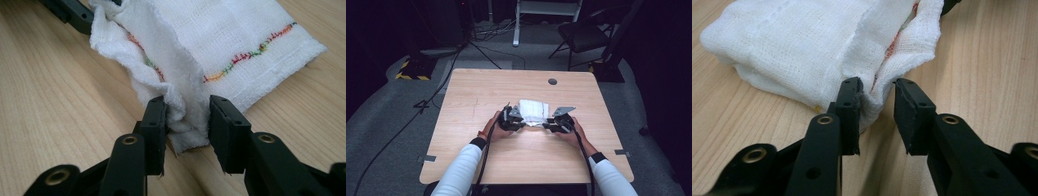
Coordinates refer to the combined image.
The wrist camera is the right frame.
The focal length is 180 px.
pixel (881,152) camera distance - 10.5 centimetres
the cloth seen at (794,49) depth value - 10.6 centimetres
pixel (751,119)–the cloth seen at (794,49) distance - 5.6 centimetres
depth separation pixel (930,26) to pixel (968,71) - 3.1 centimetres
